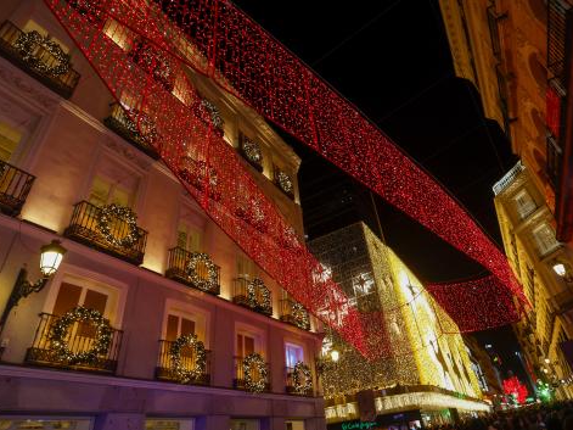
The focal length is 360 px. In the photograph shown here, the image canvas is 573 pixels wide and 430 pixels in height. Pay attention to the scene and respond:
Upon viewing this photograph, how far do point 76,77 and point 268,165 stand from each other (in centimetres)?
1030

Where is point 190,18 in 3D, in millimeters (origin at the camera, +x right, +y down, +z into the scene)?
(-1694, -3485, 6560)

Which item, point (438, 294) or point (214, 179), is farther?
point (438, 294)

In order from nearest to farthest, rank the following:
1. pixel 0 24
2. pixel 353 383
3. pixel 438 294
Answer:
pixel 0 24 < pixel 353 383 < pixel 438 294

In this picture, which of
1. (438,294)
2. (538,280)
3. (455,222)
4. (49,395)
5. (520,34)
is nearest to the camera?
(49,395)

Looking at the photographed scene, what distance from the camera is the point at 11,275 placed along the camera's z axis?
24.6 ft

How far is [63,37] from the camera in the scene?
10.7 m

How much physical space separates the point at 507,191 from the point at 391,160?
25.6 m

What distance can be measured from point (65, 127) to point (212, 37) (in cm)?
560

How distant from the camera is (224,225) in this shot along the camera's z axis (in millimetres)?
14414

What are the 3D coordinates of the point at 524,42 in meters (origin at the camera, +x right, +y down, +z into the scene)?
(7.64, -5.53, 11.08)

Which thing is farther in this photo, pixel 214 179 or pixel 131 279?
pixel 214 179

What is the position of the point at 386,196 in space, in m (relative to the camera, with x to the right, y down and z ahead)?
(2.87, -0.52, 10.16)

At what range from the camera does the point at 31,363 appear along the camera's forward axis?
7062mm

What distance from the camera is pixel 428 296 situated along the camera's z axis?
138 ft

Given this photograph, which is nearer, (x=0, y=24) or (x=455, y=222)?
(x=0, y=24)

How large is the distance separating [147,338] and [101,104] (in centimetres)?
693

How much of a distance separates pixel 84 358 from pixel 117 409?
1387 mm

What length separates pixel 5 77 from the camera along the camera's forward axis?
8.94 m

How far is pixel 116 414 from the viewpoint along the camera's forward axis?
26.2ft

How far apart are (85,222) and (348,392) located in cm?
2077

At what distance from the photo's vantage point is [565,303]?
23350 millimetres

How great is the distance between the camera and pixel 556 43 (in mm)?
8090
